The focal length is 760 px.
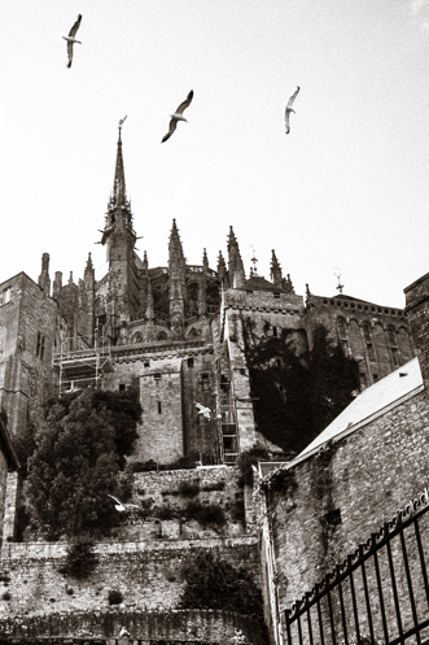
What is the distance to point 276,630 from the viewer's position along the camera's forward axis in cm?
1876

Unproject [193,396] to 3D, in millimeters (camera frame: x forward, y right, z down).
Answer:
(46433, -1298, 4560)

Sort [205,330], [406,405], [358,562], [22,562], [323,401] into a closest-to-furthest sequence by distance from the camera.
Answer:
[358,562] < [406,405] < [22,562] < [323,401] < [205,330]

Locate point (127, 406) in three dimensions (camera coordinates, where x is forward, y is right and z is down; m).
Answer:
(44.37, -5.14, 5.00)

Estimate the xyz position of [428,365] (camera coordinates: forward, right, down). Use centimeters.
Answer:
(1660, 451, 93)

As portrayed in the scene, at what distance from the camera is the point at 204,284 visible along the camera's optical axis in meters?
67.3

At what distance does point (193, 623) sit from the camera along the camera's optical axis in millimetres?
20409

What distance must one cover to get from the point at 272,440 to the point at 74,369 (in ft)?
55.2

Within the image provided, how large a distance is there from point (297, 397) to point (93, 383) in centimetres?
1354

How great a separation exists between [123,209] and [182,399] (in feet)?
111

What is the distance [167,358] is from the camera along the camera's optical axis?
4857 centimetres

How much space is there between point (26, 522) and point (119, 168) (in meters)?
53.4

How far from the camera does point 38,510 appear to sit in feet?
107

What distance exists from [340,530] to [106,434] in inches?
953

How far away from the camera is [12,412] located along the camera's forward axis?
43.9m

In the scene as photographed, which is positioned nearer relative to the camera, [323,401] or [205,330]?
[323,401]

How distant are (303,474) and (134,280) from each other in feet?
167

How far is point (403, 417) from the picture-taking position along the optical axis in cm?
1686

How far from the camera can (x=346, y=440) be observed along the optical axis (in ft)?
59.6

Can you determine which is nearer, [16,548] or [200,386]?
[16,548]

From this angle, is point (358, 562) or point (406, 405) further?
point (406, 405)

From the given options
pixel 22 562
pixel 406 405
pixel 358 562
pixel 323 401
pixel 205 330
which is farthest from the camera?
pixel 205 330

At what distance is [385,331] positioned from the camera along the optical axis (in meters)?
52.9
